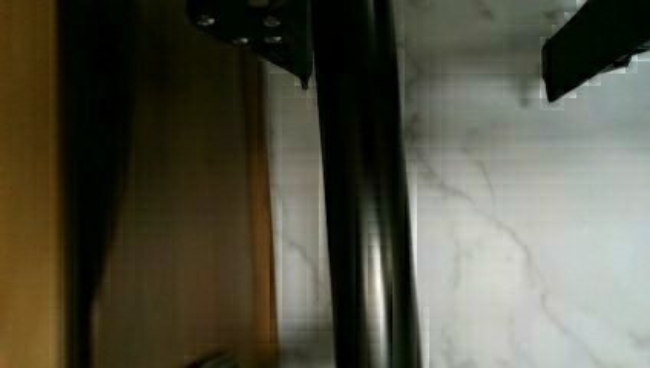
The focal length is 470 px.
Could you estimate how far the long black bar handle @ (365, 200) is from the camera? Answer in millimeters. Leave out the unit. 114
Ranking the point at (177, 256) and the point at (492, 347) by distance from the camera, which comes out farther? point at (492, 347)
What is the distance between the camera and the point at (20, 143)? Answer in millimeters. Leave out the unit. 81
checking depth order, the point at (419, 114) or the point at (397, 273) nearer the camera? point at (397, 273)
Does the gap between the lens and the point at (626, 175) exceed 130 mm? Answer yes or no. yes
